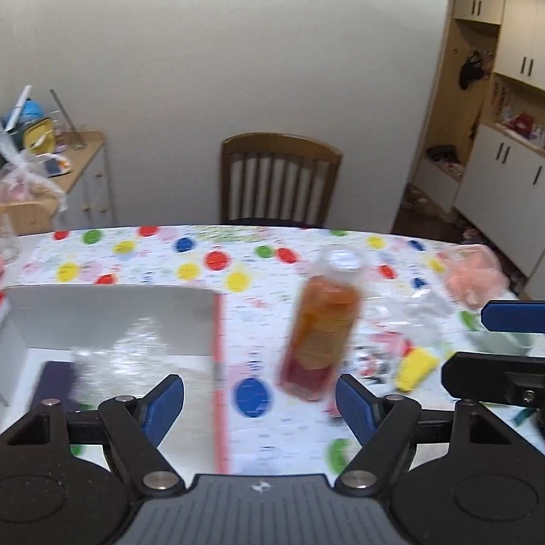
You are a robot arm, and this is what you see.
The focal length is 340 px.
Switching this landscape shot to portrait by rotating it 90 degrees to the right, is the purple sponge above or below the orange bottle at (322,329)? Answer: Above.
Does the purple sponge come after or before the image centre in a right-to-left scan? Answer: After.
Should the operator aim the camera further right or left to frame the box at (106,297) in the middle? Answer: Left.
